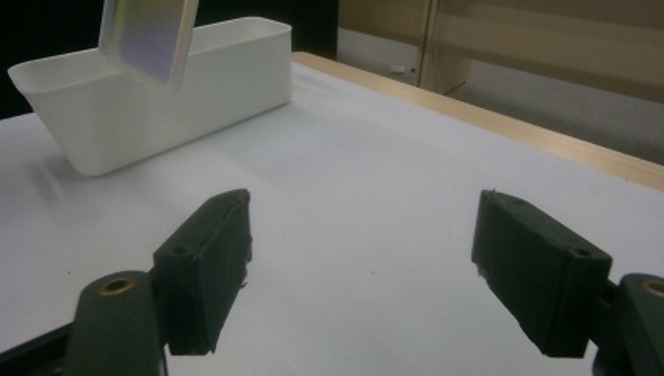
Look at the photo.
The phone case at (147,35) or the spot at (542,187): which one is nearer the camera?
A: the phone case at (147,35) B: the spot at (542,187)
A
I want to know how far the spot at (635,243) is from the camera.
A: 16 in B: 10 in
B
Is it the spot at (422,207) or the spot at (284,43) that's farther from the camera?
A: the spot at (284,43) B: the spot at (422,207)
A
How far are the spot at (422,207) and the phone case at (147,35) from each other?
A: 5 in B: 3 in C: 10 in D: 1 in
C
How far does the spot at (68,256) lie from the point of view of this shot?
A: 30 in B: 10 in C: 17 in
B
